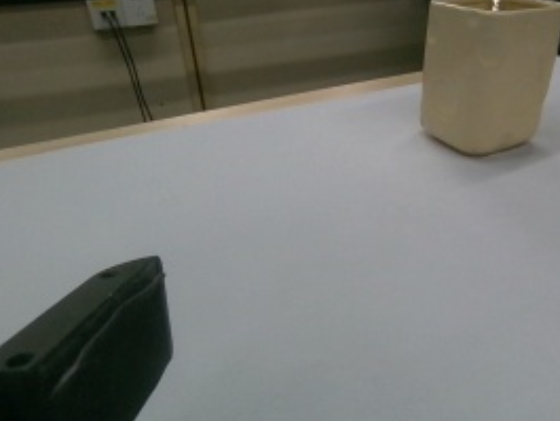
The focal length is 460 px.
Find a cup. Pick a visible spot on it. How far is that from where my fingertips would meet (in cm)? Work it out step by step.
Where the fingertips would meet: at (375, 274), depth ≈ 11.4 cm
Cup: at (489, 58), depth ≈ 32.3 cm
Forward = object depth - fingertip depth = 32.3 - 11.4 = 20.9 cm
Right of the fingertips ≈ 9.8 cm
Down from the fingertips ≈ -13.9 cm
Straight-line distance = √(forward² + right² + down²) = √(20.9² + 9.8² + (-13.9)²) = 26.9 cm
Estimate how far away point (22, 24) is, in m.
1.16
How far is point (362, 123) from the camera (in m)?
0.43
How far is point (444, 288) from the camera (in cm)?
24.6
